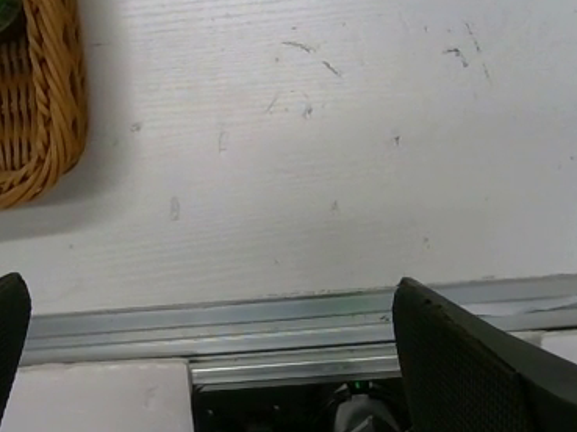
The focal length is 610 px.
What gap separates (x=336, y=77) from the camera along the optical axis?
1.129ft

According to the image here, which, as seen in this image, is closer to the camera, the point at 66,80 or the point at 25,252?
the point at 66,80

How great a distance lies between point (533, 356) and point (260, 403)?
0.285 m

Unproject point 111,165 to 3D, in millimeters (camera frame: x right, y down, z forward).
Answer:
(-104, -30, 352)

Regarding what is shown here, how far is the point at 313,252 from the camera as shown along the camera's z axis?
35.8 centimetres

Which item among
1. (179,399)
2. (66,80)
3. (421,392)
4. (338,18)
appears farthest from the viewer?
(179,399)

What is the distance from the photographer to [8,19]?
1.018ft

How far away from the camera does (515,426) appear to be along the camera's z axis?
0.088 meters

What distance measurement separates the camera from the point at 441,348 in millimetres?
118

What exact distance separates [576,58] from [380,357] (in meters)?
0.198

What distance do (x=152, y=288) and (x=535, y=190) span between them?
0.226m

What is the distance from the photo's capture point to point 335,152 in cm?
35.0

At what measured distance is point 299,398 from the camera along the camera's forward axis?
0.363m

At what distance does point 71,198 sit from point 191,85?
9.8 cm

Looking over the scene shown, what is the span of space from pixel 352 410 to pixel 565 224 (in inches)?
6.20

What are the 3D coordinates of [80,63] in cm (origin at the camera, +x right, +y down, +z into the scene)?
(-11.7, -8.6, 33.6)

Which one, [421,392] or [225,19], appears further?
[225,19]

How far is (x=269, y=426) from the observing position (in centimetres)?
36.7

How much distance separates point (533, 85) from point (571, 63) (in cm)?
2.2

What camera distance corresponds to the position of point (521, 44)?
34.1 cm

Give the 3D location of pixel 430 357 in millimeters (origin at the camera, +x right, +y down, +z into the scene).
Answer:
(28, 28, 124)

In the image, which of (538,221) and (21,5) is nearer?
(21,5)

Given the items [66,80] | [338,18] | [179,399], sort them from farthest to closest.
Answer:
1. [179,399]
2. [338,18]
3. [66,80]
